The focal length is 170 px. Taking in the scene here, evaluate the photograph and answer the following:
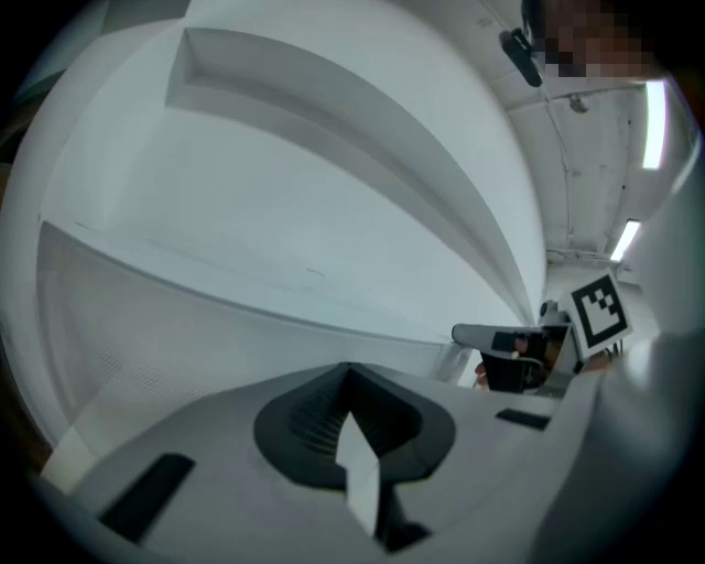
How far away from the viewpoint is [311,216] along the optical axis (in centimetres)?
38.5

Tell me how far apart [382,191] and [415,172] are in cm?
17.2

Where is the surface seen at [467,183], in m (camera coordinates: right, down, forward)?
(0.386, -0.329, 0.441)

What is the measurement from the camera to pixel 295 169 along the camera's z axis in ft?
1.144

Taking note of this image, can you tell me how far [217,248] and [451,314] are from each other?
914 millimetres

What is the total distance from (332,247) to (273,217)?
15.9 centimetres

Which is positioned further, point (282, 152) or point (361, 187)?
point (361, 187)

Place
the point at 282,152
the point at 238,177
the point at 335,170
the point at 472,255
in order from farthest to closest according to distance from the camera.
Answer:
the point at 472,255 → the point at 335,170 → the point at 282,152 → the point at 238,177

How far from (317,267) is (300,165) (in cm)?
26.0

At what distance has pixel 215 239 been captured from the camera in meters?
0.294

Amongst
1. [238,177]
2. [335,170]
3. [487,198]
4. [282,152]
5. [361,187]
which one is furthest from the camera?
[487,198]

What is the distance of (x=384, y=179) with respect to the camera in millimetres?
463

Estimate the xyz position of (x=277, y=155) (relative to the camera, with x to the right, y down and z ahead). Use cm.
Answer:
(-18.0, -30.3, 32.2)

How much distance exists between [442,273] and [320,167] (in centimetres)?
59.8

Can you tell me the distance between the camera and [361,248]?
0.461 metres

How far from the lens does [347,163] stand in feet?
1.325

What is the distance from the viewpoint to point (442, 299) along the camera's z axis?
2.206 feet

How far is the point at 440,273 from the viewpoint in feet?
2.106

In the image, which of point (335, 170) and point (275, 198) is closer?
point (275, 198)

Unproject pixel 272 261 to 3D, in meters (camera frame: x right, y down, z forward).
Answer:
(-0.182, -0.046, 0.359)

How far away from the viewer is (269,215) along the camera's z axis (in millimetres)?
341

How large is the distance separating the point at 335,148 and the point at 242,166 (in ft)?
0.803
